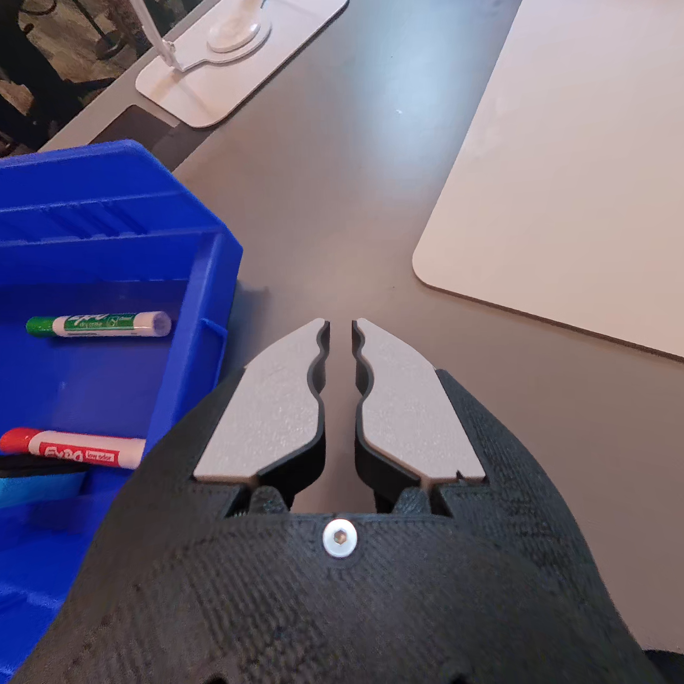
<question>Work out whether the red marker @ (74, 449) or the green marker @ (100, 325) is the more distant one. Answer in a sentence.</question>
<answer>Comparing how far the red marker @ (74, 449) and the green marker @ (100, 325) are from the camera, the farther is the green marker.</answer>
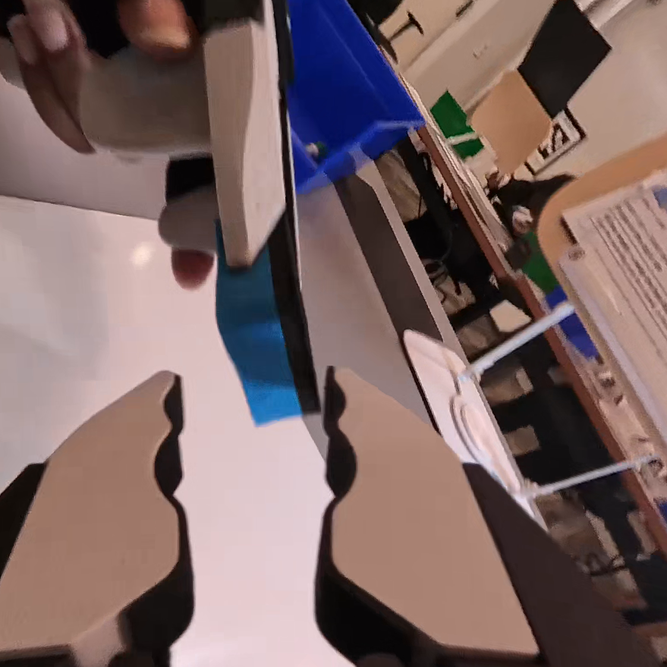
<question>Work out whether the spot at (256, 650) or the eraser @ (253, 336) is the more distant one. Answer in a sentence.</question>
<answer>Comparing how far the spot at (256, 650) and the eraser @ (253, 336) are from the camera, the farther is the spot at (256, 650).</answer>
